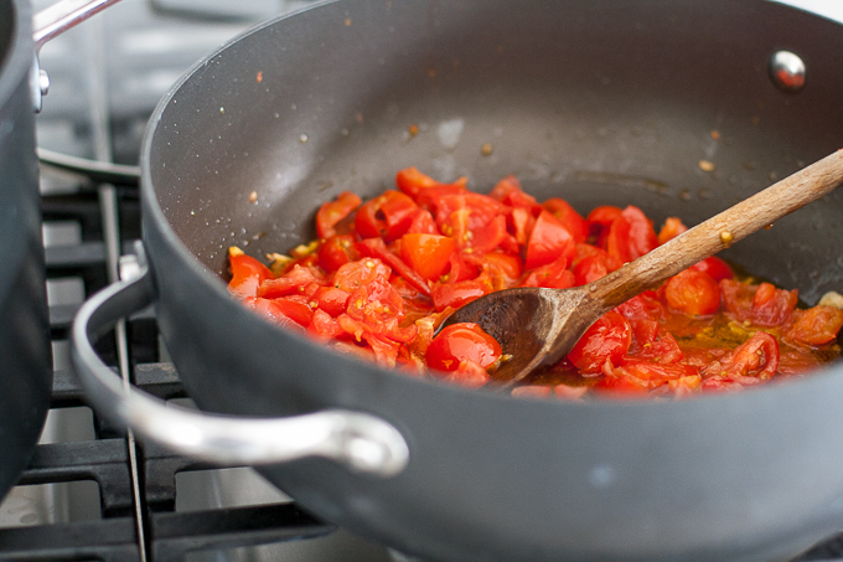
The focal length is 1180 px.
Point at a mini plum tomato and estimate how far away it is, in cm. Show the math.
Location: (461, 347)
Edge pixels: (427, 351), (498, 344)
Apparent span = √((498 - 427)² + (351 - 344)²) = 71 px
Physical span ≈ 2.5 cm
Depth = focal length × physical span / apparent span = 1180 × 2.5 / 71 = 41.5 cm
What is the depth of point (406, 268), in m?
0.457
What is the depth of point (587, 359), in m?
0.424
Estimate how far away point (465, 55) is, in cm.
49.0
